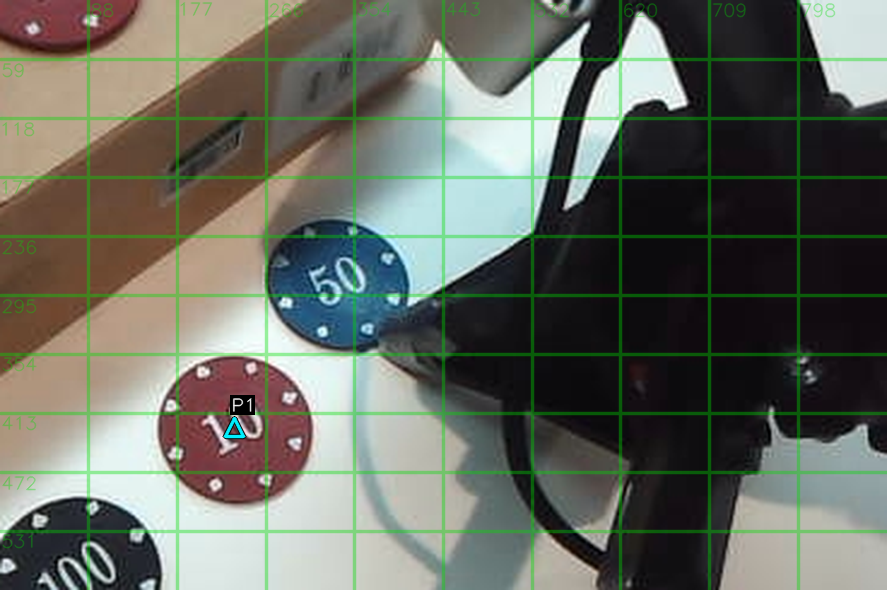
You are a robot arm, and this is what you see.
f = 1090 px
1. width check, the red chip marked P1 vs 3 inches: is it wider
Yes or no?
No
